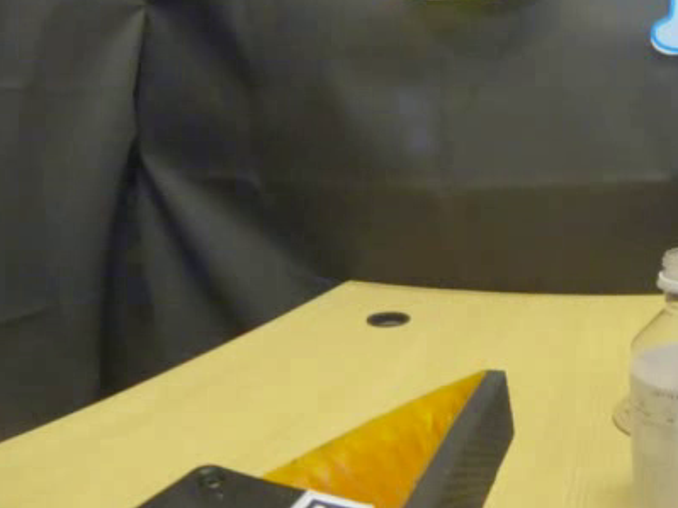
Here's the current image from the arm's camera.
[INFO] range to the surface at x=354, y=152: 859 millimeters
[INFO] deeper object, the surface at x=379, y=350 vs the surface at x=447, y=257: The surface at x=447, y=257
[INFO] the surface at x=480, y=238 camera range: 789 millimeters
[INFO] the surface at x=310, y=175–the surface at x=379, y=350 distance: 395 millimeters
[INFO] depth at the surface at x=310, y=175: 921 millimeters
